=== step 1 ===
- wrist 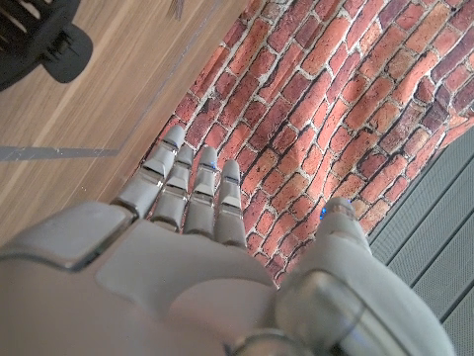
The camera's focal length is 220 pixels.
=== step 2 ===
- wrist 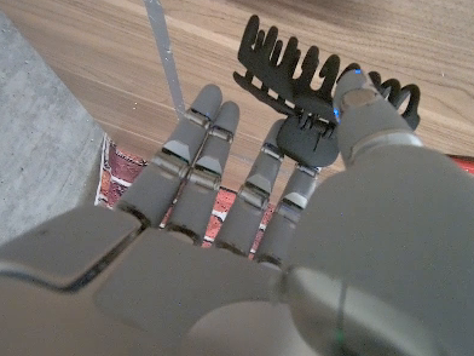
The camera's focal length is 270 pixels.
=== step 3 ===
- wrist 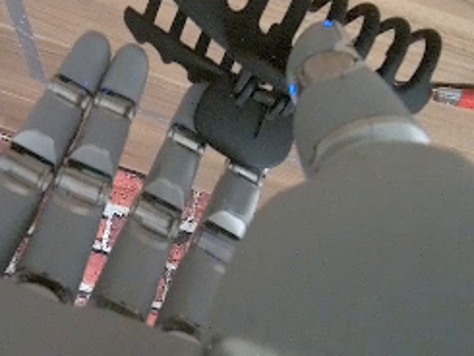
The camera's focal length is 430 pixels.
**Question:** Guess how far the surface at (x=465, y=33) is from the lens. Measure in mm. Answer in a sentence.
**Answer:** It's 304mm away.

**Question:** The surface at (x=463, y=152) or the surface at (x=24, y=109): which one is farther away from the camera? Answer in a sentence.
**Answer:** The surface at (x=24, y=109) is deeper.

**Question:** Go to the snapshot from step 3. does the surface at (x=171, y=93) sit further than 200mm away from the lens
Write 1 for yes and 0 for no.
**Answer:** 1

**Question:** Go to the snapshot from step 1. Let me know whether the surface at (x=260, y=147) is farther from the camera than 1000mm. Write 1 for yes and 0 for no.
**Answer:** 0

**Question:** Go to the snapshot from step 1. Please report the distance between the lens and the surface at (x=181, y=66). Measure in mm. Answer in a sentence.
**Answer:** The camera is 531mm from the surface at (x=181, y=66).

